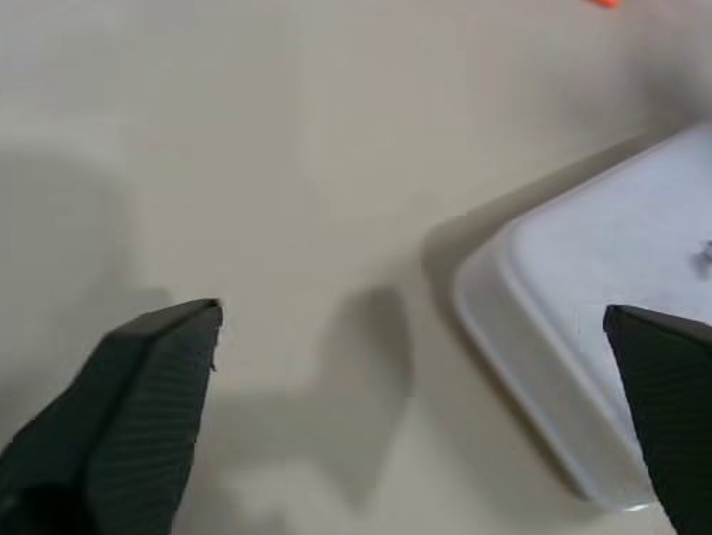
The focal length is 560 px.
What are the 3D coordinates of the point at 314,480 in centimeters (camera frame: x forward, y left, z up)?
(12.0, 0.9, -4.6)

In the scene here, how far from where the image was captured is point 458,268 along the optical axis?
0.159m

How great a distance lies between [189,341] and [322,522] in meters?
0.055

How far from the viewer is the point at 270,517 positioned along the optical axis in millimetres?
112

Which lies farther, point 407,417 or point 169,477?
point 407,417

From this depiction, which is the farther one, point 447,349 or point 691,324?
point 447,349

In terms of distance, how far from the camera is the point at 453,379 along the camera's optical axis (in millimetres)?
145

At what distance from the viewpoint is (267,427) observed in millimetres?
120

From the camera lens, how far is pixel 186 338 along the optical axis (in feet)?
0.279

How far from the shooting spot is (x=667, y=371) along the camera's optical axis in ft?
0.263

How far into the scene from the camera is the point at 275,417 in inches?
4.81

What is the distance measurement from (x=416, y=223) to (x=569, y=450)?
0.244ft

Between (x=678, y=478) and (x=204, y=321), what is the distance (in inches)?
3.00

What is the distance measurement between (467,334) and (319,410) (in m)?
0.049

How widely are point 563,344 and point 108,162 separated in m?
0.117

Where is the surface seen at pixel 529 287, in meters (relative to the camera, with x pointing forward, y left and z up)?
(0.136, -0.043, -0.005)

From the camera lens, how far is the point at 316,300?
140mm

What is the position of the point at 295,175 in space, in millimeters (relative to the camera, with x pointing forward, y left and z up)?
(156, 16, 25)

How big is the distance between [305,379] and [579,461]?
0.238 feet

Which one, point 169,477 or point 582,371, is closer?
point 169,477

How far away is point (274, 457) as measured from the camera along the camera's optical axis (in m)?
0.118
